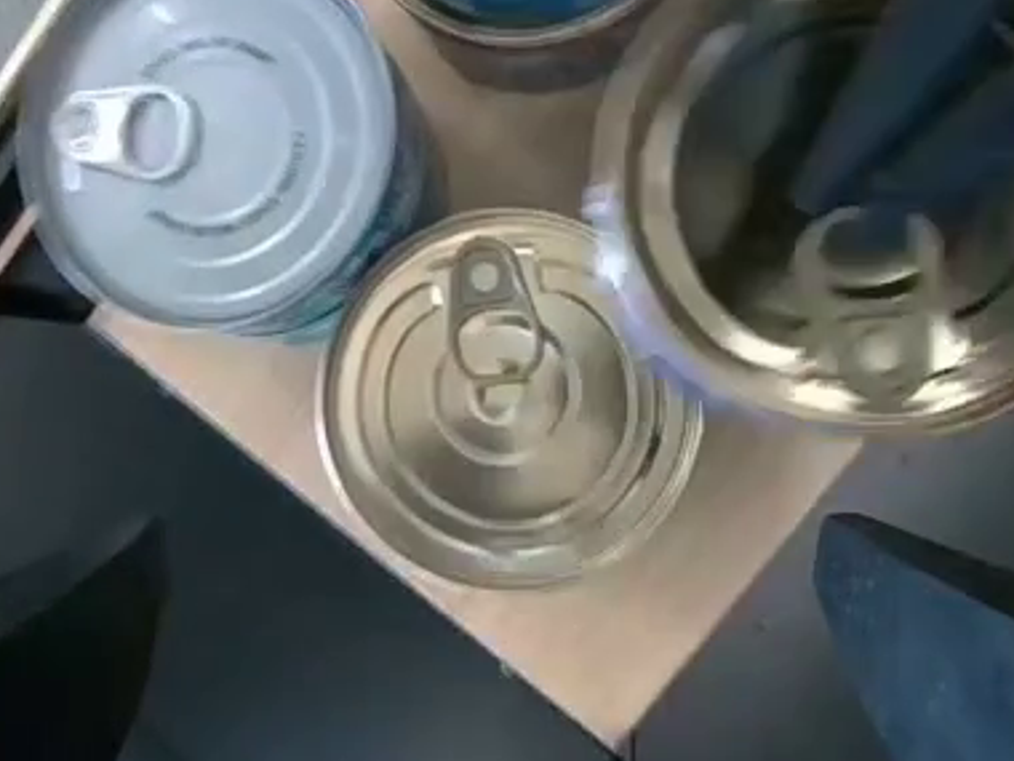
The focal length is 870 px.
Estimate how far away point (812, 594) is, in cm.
26.5
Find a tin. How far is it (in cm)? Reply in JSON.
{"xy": [865, 335], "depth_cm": 12.5}
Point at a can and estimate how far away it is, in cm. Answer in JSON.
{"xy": [508, 433], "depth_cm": 18.8}
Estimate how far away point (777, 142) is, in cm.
13.1
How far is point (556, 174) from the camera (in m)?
0.229
